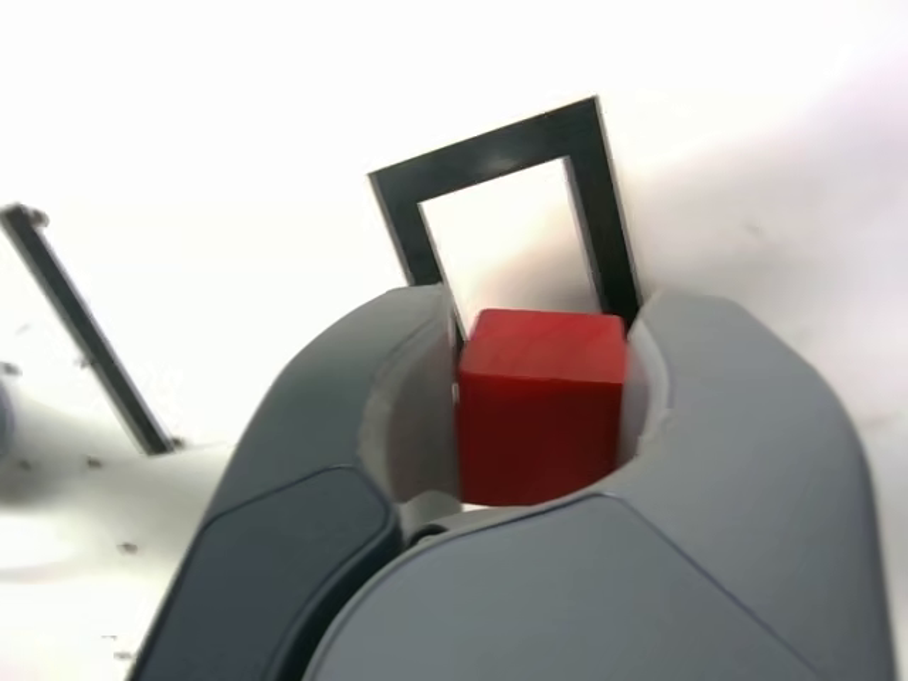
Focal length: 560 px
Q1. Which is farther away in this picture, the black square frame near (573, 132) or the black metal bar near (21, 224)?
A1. the black metal bar

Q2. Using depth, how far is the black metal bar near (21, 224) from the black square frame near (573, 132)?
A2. 26.8 centimetres

